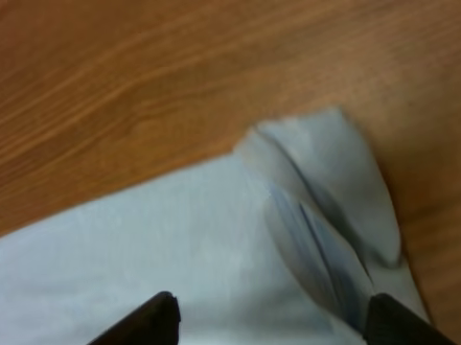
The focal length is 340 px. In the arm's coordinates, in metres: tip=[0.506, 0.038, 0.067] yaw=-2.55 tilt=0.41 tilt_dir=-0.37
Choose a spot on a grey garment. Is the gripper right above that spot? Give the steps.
Grey garment: pixel (215, 234)
Going straight down, the gripper lands at: (308, 246)
Offset right in the image ~ -0.049 m
Offset up in the image ~ 0.002 m
Image right, in the arm's axes = (cos(yaw), sin(yaw)) = (cos(-2.55), sin(-2.55)) = (-0.830, -0.558)
Image up, in the arm's axes = (-sin(yaw), cos(yaw)) = (0.558, -0.830)
Move = offset right * image right + offset up * image up = -0.049 * (-0.830, -0.558) + 0.002 * (0.558, -0.830) = (0.042, 0.026) m
New position = tip + move = (0.506, 0.038) + (0.042, 0.026) = (0.548, 0.064) m
Length of the move = sqrt(0.042**2 + 0.026**2) = 0.049 m
Lined up (within 0.02 m)? 0.049 >= 0.02, so no
